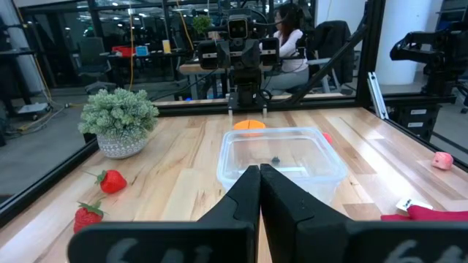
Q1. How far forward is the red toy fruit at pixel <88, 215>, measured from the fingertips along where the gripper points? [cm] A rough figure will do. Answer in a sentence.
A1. Along the tool axis, the red toy fruit at pixel <88, 215> sits beyond the tool tip by 16 centimetres.

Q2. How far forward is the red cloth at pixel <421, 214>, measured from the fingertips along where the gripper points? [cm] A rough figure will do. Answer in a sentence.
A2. Along the tool axis, the red cloth at pixel <421, 214> sits beyond the tool tip by 13 centimetres.

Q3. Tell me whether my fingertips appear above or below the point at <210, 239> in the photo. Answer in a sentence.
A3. In the photo, the fingertips are above the point at <210, 239>.

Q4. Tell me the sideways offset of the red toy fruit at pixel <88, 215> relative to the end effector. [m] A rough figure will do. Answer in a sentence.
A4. The horizontal offset in the image from the tool tip to the red toy fruit at pixel <88, 215> is 0.21 metres to the left.

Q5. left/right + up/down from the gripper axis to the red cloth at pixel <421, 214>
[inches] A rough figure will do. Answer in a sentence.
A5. It's 8 inches to the right and 5 inches down in the gripper's frame.

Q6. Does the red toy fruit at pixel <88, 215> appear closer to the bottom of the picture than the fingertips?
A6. Yes.

